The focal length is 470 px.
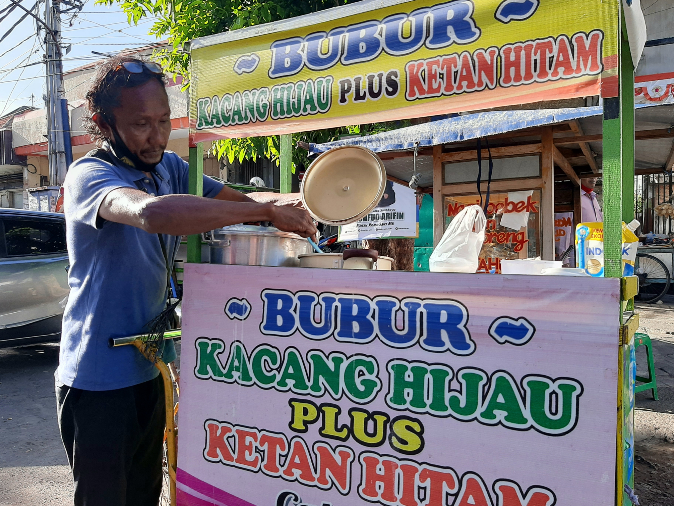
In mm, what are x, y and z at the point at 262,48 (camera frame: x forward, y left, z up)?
(1683, 265, 723)

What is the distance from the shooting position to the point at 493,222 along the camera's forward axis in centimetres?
484

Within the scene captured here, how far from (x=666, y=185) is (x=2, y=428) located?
13.3m

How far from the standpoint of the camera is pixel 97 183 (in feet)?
4.74

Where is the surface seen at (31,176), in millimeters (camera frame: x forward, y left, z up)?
(15184, 9728, 2420)

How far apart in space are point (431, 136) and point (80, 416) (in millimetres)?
3620

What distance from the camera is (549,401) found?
1177mm

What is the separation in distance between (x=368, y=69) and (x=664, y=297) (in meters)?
10.5

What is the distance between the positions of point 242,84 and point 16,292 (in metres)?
4.40

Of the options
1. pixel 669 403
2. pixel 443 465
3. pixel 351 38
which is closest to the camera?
pixel 443 465

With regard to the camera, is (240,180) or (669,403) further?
(240,180)

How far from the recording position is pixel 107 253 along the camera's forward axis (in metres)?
1.54

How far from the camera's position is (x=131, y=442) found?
1.63 meters

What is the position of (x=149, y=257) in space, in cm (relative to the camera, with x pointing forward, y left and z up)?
(164, 65, -2)

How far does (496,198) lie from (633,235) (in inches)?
119

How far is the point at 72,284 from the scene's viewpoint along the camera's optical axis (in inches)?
63.5

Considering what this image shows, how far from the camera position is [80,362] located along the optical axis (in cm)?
154

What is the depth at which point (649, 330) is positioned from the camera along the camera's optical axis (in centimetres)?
636

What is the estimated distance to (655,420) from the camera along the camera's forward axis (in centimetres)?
344

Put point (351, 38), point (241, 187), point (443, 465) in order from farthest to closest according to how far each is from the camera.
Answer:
1. point (241, 187)
2. point (351, 38)
3. point (443, 465)

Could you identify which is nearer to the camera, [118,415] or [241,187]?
[118,415]

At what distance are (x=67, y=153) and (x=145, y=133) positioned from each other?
11269 mm

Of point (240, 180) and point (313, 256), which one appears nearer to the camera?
point (313, 256)
